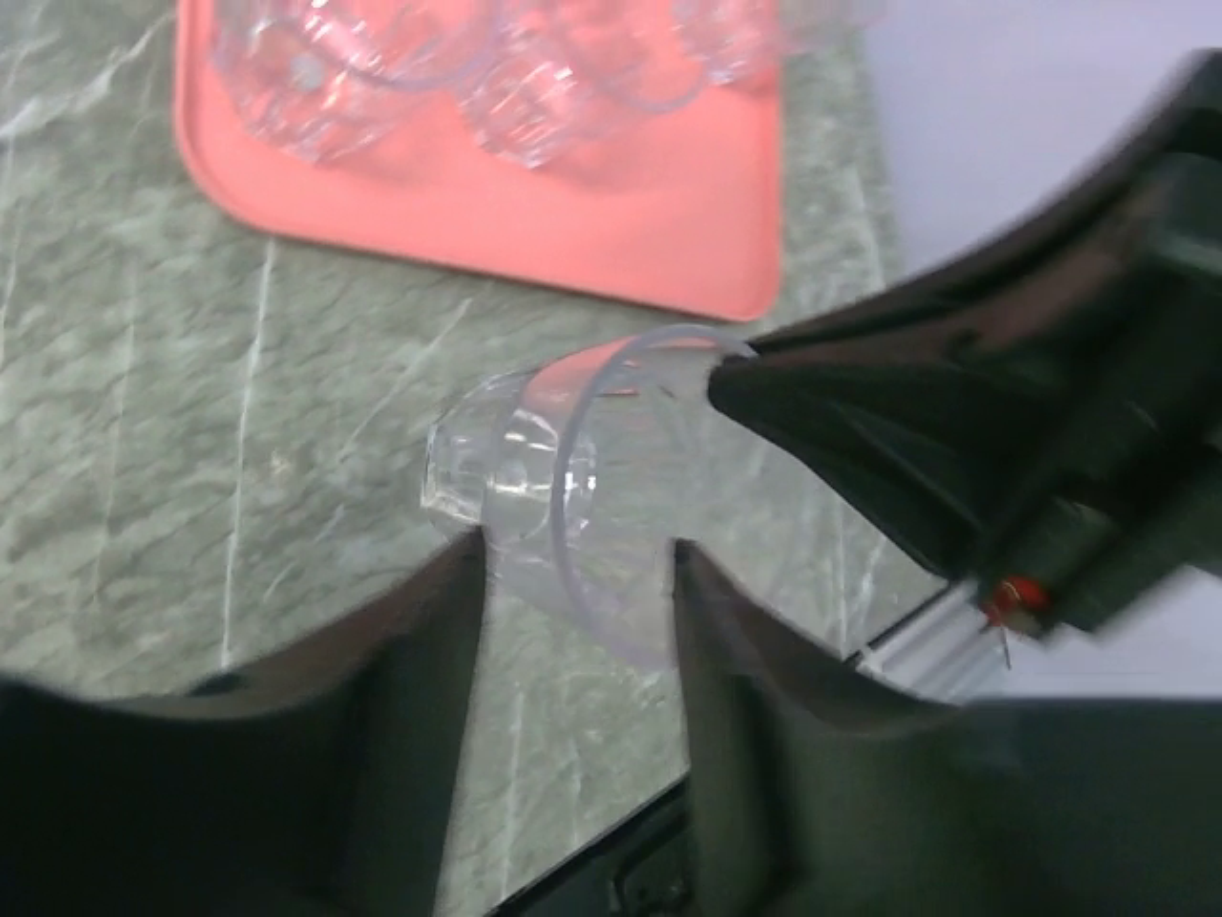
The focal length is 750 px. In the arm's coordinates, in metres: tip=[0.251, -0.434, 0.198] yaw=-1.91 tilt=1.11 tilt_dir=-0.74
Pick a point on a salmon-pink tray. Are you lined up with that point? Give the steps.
Salmon-pink tray: at (659, 218)
Spot straight below the gripper: (310, 536)
Gap right in the image ≈ 0.167 m
Gap up in the image ≈ 0.168 m
Image right, in the arm's axes = (cos(yaw), sin(yaw)) = (cos(-1.91), sin(-1.91)) = (-0.333, -0.943)
Image up, in the arm's axes = (-sin(yaw), cos(yaw)) = (0.943, -0.333)
Move = gap right * image right + gap up * image up = 0.167 * (-0.333, -0.943) + 0.168 * (0.943, -0.333) = (0.103, -0.213) m
Target = tip + move = (0.251, -0.434) + (0.103, -0.213) = (0.354, -0.647) m
Distance to move = sqrt(0.103^2 + (-0.213)^2) = 0.237 m
Lined up (within 0.02 m)? 0.237 >= 0.02, so no
